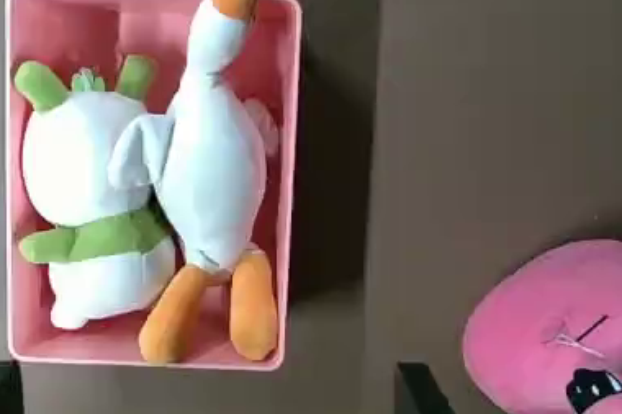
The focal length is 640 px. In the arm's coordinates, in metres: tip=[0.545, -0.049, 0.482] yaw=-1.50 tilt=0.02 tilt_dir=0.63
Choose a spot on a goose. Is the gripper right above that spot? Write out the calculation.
Goose: at (211, 161)
Where the gripper would land: (244, 164)
Gap right in the picture ≈ -0.027 m
Gap up in the picture ≈ 0.004 m
Picture right, in the arm's axes = (cos(yaw), sin(yaw)) = (cos(-1.50), sin(-1.50)) = (0.071, -0.997)
Picture up, in the arm's axes = (-sin(yaw), cos(yaw)) = (0.997, 0.071)
Move = gap right · picture right + gap up · picture up = -0.027 · (0.071, -0.997) + 0.004 · (0.997, 0.071) = (0.002, 0.027) m
New position = tip + move = (0.545, -0.049) + (0.002, 0.027) = (0.547, -0.022) m
Distance to move = √(0.002² + 0.027²) = 0.027 m
Lined up (within 0.02 m)? 0.027 ≥ 0.02, so no
